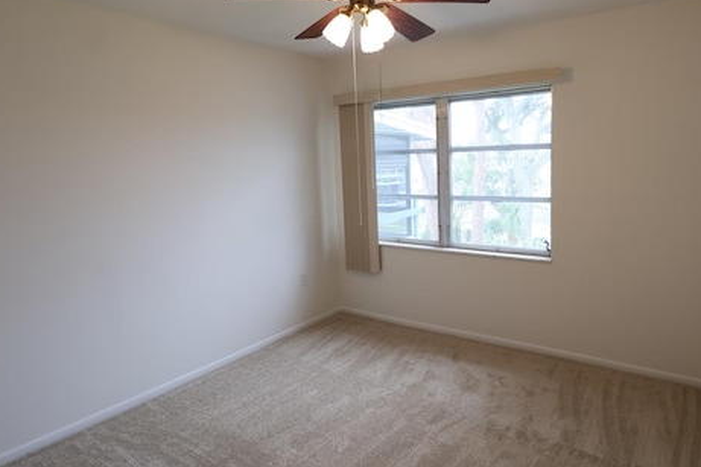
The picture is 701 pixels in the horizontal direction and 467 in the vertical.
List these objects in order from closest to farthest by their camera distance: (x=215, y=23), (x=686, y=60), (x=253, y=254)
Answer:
(x=686, y=60) < (x=215, y=23) < (x=253, y=254)

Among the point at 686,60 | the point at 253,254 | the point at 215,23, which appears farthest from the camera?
the point at 253,254

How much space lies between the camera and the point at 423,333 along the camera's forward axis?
3907 mm

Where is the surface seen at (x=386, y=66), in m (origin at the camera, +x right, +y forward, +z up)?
(0.32, 3.78, 1.41)

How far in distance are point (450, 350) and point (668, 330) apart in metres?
1.49

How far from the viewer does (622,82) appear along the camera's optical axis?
2728 mm

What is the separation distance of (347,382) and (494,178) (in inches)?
73.7

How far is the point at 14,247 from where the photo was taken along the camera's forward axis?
254 centimetres

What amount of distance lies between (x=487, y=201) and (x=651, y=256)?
47.8 inches

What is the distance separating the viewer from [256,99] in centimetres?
362

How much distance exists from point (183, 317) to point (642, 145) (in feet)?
10.7

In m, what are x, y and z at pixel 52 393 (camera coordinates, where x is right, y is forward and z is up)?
(-1.64, 2.74, -0.88)

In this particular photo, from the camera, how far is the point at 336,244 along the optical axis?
4456 mm

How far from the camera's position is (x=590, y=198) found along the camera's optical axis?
2957 mm

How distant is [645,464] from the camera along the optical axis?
2081mm

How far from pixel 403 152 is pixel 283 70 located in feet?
4.00

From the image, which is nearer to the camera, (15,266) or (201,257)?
(15,266)

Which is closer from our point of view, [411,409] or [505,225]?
[411,409]

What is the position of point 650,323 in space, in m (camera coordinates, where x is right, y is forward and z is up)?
(1.97, 2.84, -0.59)

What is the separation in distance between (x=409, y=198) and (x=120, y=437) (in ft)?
8.79

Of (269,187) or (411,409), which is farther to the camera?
(269,187)

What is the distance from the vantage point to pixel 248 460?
2.42 metres

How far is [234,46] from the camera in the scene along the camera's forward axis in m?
3.42
